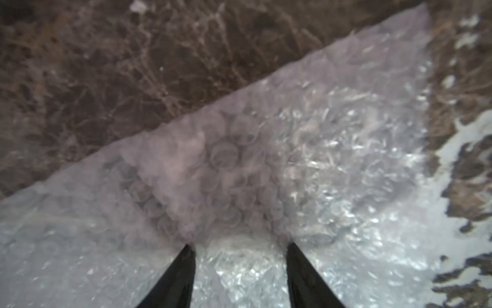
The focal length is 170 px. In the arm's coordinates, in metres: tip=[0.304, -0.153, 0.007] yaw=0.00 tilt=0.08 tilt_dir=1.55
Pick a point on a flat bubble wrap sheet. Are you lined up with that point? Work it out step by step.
Flat bubble wrap sheet: pixel (319, 134)
Going straight down, the gripper lands at: (240, 251)
Offset right in the image ≈ 0.030 m
Offset up in the image ≈ 0.064 m
Image right, in the arm's axes = (cos(yaw), sin(yaw)) = (cos(0.00), sin(0.00)) = (1.000, 0.000)
Image up, in the arm's axes = (-sin(yaw), cos(yaw)) = (0.000, 1.000)
Move = offset right · image right + offset up · image up = 0.030 · (1.000, 0.000) + 0.064 · (0.000, 1.000) = (0.030, 0.064) m
Goal = tip + move = (0.304, -0.153) + (0.030, 0.064) = (0.334, -0.089) m
Length of the move = √(0.030² + 0.064²) = 0.071 m
Lined up (within 0.02 m)? 0.071 ≥ 0.02, so no
